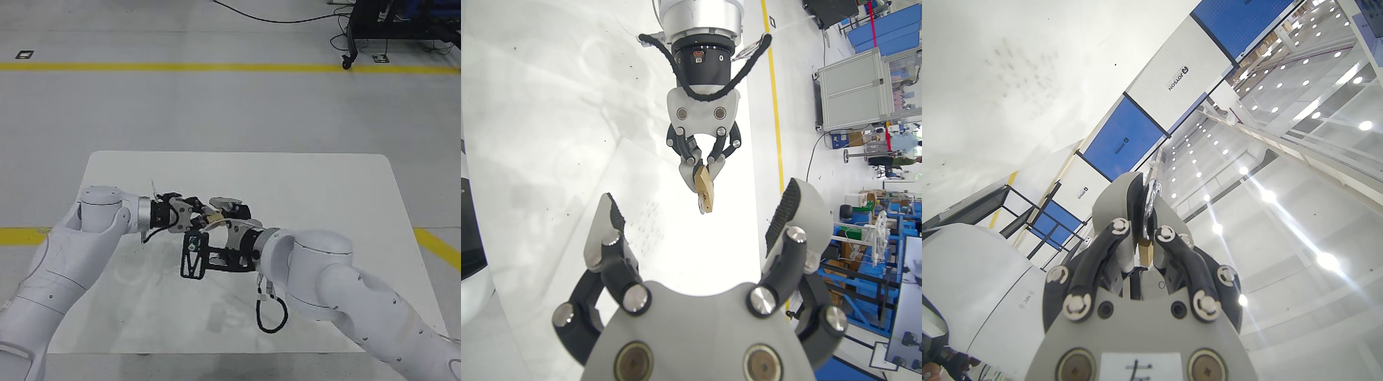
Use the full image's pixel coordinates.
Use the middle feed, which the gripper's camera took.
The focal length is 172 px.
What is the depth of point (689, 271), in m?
0.400
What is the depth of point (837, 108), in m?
2.468
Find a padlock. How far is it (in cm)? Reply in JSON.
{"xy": [707, 190], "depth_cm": 17.7}
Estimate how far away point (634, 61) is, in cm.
32.7
